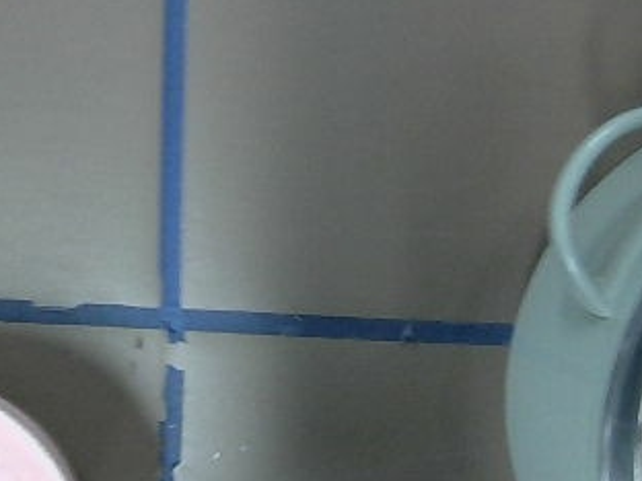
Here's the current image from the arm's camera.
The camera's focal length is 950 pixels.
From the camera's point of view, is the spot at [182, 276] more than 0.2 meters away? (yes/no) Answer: Yes.
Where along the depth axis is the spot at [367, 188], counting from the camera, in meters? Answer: About 0.471 meters.
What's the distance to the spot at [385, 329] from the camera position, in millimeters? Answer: About 474 millimeters.
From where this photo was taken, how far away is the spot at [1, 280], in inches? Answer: About 18.0 inches.
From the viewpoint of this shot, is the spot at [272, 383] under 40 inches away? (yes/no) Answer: Yes.
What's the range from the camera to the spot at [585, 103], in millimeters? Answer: About 468 millimeters.
